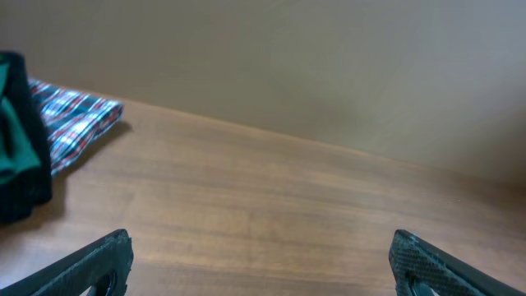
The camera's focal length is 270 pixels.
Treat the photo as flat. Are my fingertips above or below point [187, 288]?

Above

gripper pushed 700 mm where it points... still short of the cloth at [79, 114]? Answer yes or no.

No

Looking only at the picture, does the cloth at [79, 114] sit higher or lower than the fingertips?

Higher

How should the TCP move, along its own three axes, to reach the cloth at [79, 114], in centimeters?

Left: 29.1 cm, then down: 6.3 cm, then forward: 32.7 cm

